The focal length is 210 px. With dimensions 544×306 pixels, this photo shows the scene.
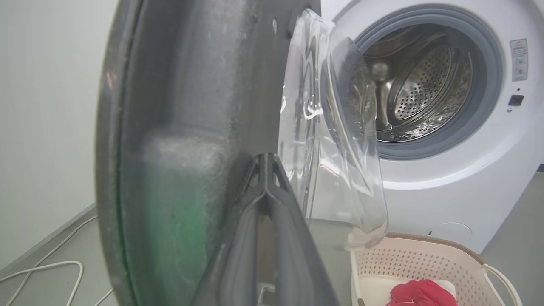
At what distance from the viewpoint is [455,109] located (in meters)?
0.484

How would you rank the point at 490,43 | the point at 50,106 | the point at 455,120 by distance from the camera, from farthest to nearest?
1. the point at 50,106
2. the point at 455,120
3. the point at 490,43

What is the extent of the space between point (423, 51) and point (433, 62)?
0.037m

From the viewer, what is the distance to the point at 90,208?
2.621 feet

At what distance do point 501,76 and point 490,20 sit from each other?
0.117m

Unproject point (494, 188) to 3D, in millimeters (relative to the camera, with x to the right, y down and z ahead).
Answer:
(550, 100, 491)

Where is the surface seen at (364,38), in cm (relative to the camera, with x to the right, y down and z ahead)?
(19.9, -23.3, 44.5)

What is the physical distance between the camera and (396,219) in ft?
2.009

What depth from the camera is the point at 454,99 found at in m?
0.474

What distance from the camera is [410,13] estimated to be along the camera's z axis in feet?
1.313

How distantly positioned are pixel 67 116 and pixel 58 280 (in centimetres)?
52.5

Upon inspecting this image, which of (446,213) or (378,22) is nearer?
(378,22)

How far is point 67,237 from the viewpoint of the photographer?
76.6 centimetres

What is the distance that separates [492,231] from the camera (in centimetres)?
54.9

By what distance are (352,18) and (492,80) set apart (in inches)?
12.47

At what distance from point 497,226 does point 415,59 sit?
513mm

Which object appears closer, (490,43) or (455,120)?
(490,43)

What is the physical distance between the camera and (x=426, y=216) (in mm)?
583

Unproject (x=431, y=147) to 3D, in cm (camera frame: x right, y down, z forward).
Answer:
(39.5, 0.0, 51.1)

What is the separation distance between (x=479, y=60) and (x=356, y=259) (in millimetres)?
537

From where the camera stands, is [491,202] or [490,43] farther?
[491,202]

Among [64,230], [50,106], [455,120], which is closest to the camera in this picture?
[455,120]

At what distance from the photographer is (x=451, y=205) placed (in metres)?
0.545
